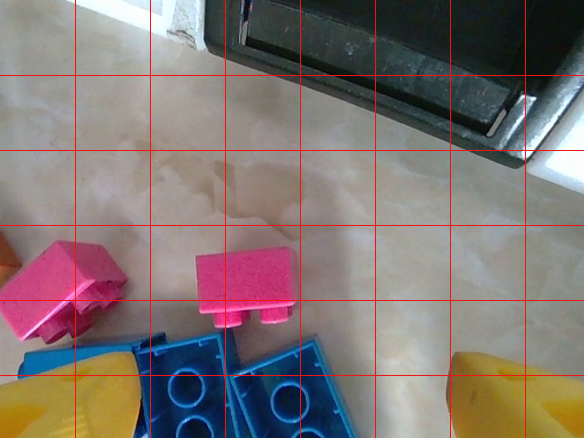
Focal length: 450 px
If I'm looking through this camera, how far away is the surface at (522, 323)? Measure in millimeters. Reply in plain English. The depth at the surface at (522, 323) is 169 mm.
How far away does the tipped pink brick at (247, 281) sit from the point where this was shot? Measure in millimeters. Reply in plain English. The tipped pink brick at (247, 281) lies at roughly 150 mm from the camera.
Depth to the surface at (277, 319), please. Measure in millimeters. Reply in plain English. The distance from the camera to the surface at (277, 319) is 153 mm.
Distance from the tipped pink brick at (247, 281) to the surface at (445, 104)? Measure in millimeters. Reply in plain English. A straight line from the surface at (445, 104) to the tipped pink brick at (247, 281) would be 87 mm long.
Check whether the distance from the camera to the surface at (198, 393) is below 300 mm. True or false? true
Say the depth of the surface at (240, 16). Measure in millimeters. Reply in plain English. The surface at (240, 16) has a depth from the camera of 150 mm.
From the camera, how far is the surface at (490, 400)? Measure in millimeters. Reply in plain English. The camera is separated from the surface at (490, 400) by 76 mm.
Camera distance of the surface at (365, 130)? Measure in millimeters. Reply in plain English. The surface at (365, 130) lies at roughly 184 mm from the camera.
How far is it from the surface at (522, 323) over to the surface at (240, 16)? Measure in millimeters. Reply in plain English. The Euclidean distance from the surface at (522, 323) to the surface at (240, 16) measures 150 mm.
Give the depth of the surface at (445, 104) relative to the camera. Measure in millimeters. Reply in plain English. The depth of the surface at (445, 104) is 147 mm.
